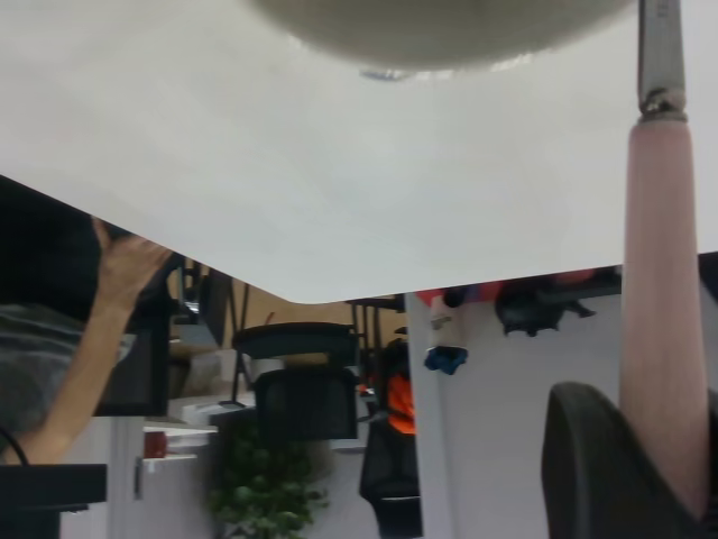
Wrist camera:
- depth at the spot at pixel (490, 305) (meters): 1.39
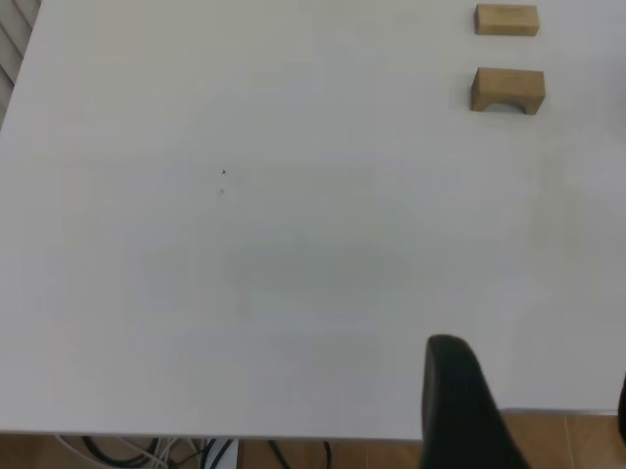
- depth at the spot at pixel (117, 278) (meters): 0.51
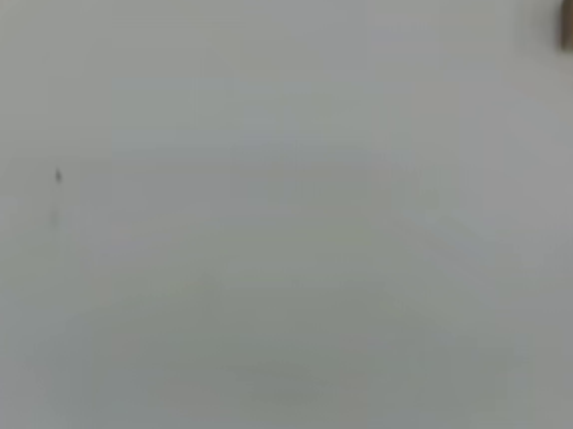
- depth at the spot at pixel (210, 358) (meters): 0.51
